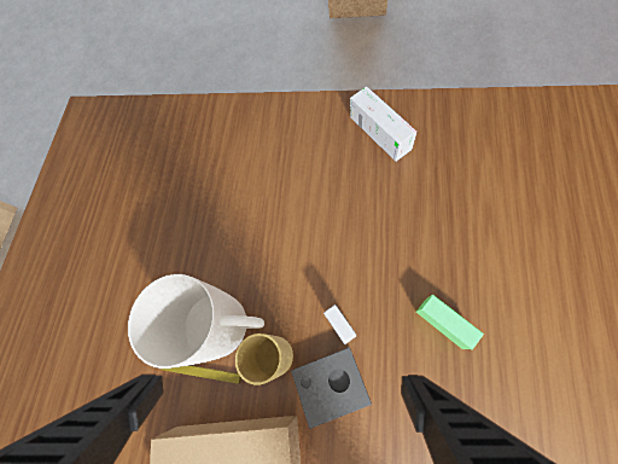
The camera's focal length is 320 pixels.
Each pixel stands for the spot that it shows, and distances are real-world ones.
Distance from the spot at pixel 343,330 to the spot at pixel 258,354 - 11.6 cm
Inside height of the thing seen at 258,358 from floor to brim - 6.4 cm
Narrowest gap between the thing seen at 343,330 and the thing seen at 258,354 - 5.5 cm
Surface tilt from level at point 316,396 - 0 degrees
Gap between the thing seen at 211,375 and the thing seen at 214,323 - 1.1 cm
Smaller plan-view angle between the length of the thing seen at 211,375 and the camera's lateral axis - 8 degrees
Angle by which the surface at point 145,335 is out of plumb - 0 degrees
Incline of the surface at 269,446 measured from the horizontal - 0 degrees
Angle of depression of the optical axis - 70 degrees
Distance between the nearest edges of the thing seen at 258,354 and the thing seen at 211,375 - 2.1 cm
